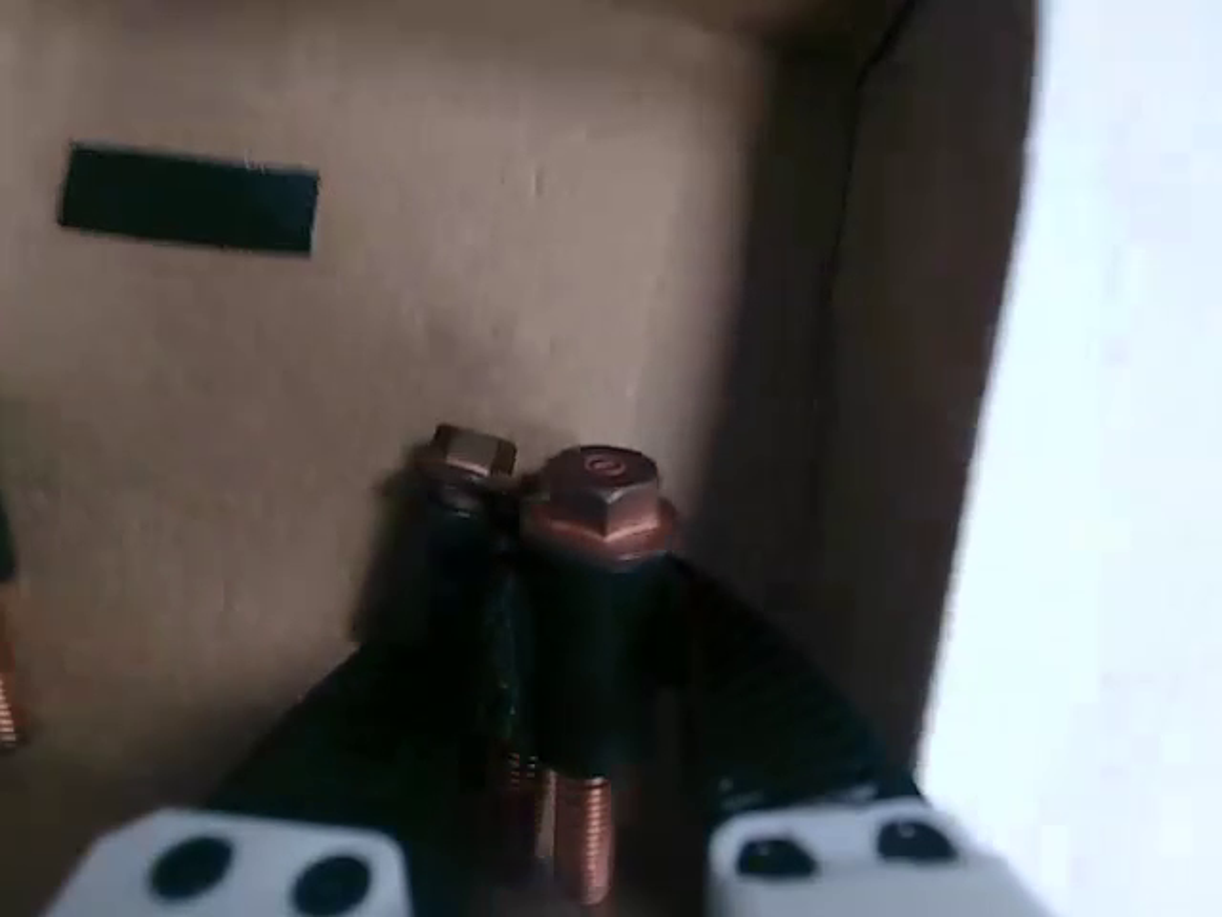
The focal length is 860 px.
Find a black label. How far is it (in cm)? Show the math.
Position in the image: (188, 197)
Opposite edges: (62, 184), (316, 216)
Apparent span = sqrt((316 - 62)^2 + (216 - 184)^2) = 256 px
Physical span: about 5.0 cm
Depth = focal length * physical span / apparent span = 860 * 5.0 / 256 = 16.8 cm
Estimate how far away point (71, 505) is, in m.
0.165
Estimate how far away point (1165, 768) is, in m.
0.172
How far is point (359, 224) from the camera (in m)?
0.173
